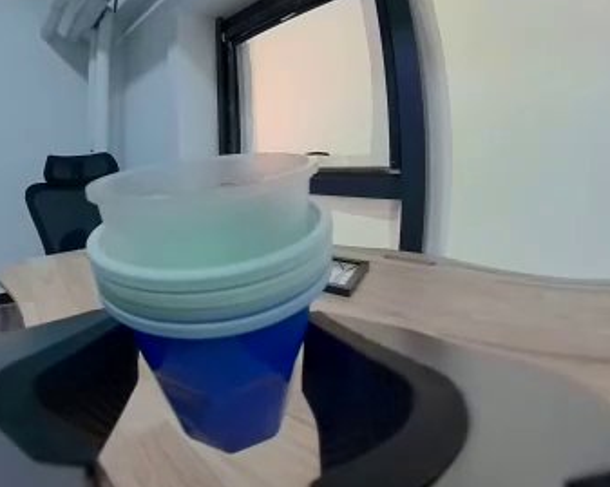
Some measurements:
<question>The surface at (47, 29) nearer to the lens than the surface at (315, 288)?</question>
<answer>no</answer>
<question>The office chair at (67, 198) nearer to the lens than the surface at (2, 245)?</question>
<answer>yes</answer>
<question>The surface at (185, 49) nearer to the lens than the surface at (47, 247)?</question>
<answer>no</answer>
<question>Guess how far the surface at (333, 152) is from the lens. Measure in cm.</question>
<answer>108.9</answer>
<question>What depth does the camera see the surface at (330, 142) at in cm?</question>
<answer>108.2</answer>
